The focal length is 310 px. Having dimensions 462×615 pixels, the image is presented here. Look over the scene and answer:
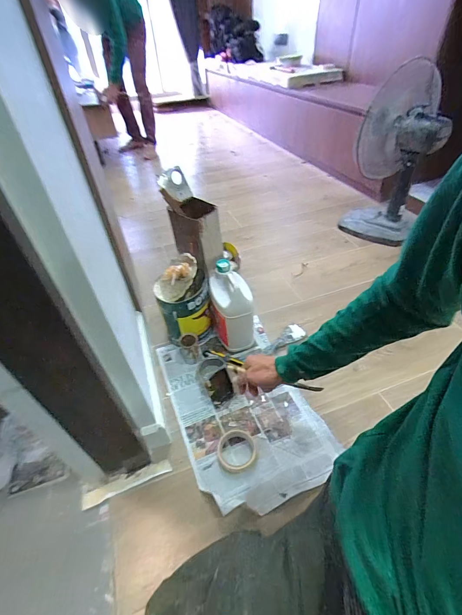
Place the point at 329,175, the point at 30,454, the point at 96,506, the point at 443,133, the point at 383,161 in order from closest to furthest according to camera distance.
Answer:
the point at 96,506 → the point at 30,454 → the point at 443,133 → the point at 383,161 → the point at 329,175

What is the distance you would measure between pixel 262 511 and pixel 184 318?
20.20 inches

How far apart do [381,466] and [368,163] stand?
127.0 centimetres

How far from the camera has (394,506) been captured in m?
0.314

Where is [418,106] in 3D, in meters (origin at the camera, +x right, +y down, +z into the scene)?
(0.721, -0.775, 1.175)

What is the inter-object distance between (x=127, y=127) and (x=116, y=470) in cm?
243.9

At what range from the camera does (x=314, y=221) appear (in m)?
1.529

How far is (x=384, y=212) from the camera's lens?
1434mm

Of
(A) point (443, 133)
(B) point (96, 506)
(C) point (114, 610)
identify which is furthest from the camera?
(A) point (443, 133)

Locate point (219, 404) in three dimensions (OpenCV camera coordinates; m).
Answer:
(-0.031, 0.259, 0.818)

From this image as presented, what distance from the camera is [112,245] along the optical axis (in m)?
0.882

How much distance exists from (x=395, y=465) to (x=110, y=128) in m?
2.683

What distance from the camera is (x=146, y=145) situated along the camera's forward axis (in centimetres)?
246.1

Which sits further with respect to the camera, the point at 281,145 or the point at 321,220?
the point at 281,145

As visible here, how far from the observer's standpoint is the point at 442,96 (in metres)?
1.160

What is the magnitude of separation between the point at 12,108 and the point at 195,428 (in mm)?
776

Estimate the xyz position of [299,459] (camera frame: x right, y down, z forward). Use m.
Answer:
(0.160, 0.355, 0.713)

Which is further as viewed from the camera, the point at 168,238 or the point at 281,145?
the point at 281,145

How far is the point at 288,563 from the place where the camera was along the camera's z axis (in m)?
0.371

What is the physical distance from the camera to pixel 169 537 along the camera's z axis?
0.624 meters

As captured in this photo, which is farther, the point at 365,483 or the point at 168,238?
the point at 168,238

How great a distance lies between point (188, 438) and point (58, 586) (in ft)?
1.165

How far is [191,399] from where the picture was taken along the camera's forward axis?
852 millimetres
